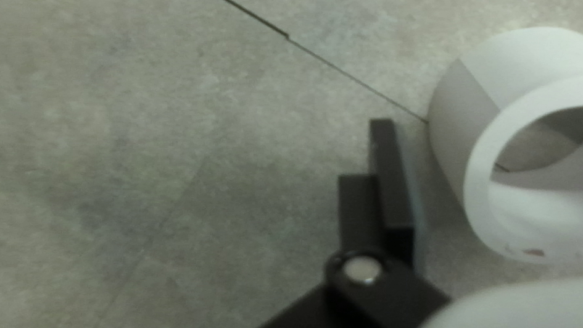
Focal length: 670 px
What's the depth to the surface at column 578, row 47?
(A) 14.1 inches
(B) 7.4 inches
B
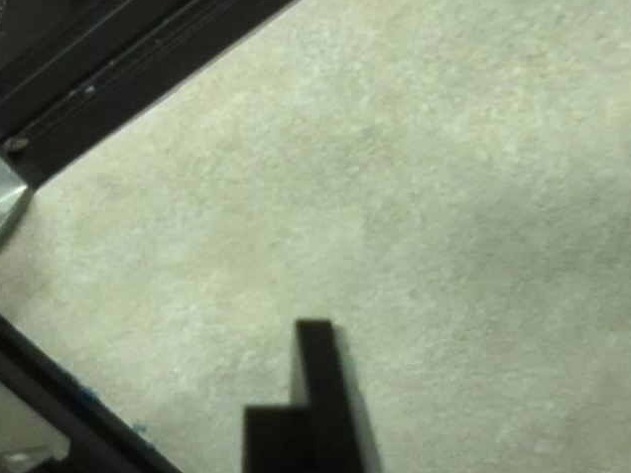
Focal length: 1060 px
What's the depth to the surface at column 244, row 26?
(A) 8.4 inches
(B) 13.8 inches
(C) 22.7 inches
A
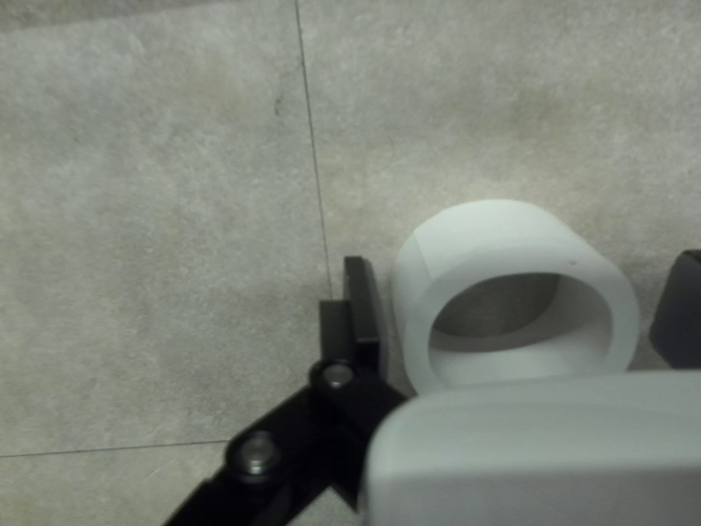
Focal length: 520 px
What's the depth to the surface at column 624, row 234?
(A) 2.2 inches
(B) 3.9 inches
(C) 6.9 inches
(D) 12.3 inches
C
